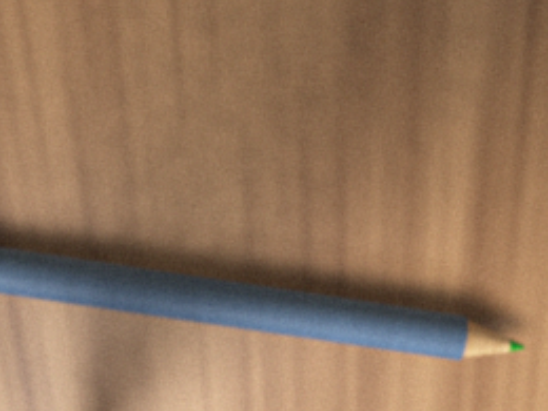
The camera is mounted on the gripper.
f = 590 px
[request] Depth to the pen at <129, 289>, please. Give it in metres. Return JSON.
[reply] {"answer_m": 0.098}
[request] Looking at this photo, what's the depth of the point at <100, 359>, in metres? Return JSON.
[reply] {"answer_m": 0.109}
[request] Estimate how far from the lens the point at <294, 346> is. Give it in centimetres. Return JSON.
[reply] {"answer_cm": 10.5}
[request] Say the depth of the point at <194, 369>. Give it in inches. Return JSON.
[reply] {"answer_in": 4.2}
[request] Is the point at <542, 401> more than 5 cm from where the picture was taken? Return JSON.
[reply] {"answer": true}
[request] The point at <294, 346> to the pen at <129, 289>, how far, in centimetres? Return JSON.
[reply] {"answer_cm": 3.0}
